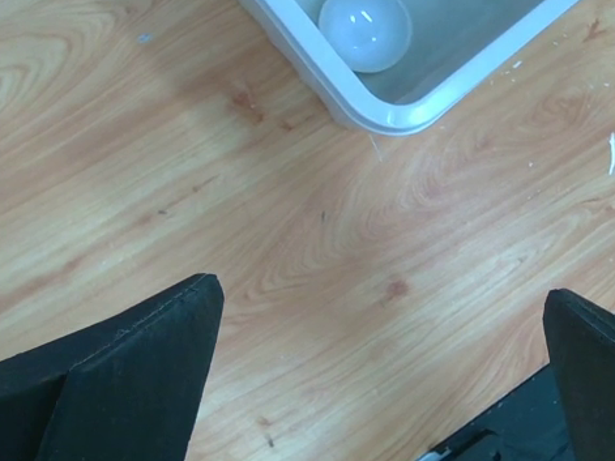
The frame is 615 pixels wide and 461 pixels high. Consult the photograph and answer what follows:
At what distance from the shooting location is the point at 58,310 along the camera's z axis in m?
0.391

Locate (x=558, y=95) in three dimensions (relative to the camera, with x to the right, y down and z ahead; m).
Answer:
(0.198, -0.107, 0.422)

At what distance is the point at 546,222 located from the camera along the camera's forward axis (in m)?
0.420

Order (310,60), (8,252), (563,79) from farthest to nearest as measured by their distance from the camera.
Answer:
1. (563,79)
2. (8,252)
3. (310,60)

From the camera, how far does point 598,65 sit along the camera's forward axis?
0.426 meters

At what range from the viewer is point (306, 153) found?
1.331ft

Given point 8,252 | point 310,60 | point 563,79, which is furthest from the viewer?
point 563,79

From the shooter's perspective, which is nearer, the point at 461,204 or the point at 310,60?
the point at 310,60

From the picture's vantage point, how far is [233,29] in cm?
40.2

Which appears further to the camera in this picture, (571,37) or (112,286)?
(571,37)

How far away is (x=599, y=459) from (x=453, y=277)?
315 millimetres

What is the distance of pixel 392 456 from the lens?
40.8 centimetres

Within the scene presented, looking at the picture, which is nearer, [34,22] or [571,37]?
[34,22]

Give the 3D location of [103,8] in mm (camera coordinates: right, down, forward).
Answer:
(-135, -149, 395)

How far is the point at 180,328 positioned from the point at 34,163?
0.309 meters

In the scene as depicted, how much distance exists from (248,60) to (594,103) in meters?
0.272

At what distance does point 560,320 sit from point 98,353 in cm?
10.0

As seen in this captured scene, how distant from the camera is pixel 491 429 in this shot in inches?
16.31

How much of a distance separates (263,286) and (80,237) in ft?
0.405

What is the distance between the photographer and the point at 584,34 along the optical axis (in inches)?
16.72

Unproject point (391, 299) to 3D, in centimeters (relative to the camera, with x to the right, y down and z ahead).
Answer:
(6.2, 5.1, 41.0)

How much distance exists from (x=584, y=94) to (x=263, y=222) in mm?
272

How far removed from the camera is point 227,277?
401 millimetres
